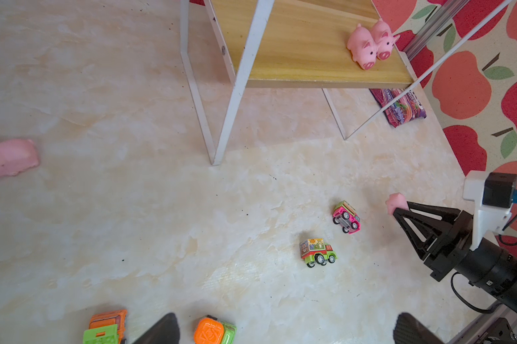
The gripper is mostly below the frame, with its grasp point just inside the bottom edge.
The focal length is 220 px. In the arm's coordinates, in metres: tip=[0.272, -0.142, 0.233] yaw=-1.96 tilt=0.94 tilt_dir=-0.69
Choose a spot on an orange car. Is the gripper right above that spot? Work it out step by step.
Orange car: at (107, 318)
Going straight down, the gripper lands at: (219, 309)
Error right in the picture ~ -0.109 m
Error up in the picture ~ -0.005 m
Picture right, in the arm's axes = (cos(yaw), sin(yaw)) = (cos(-1.96), sin(-1.96)) = (-0.379, -0.925)
Picture up, in the arm's axes = (-sin(yaw), cos(yaw)) = (0.925, -0.379)
Move = error right * picture right + error up * picture up = -0.109 * (-0.379, -0.925) + (-0.005) * (0.925, -0.379) = (0.037, 0.103) m
Goal = tip + move = (0.272, -0.142) + (0.037, 0.103) = (0.309, -0.039) m
Distance to move = sqrt(0.037**2 + 0.103**2) = 0.109 m
Lined up (within 0.02 m)? 0.109 >= 0.02, so no
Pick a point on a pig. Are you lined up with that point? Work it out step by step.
Pig: at (361, 43)
Going straight down, the gripper lands at: (219, 309)
Error right in the picture ~ 0.119 m
Error up in the picture ~ 0.284 m
Picture right, in the arm's axes = (cos(yaw), sin(yaw)) = (cos(-1.96), sin(-1.96)) = (-0.379, -0.925)
Picture up, in the arm's axes = (-sin(yaw), cos(yaw)) = (0.925, -0.379)
Move = error right * picture right + error up * picture up = 0.119 * (-0.379, -0.925) + 0.284 * (0.925, -0.379) = (0.218, -0.218) m
Goal = tip + move = (0.272, -0.142) + (0.218, -0.218) = (0.490, -0.360) m
Distance to move = sqrt(0.218**2 + (-0.218)**2) = 0.308 m
Lined up (within 0.02 m)? 0.308 >= 0.02, so no
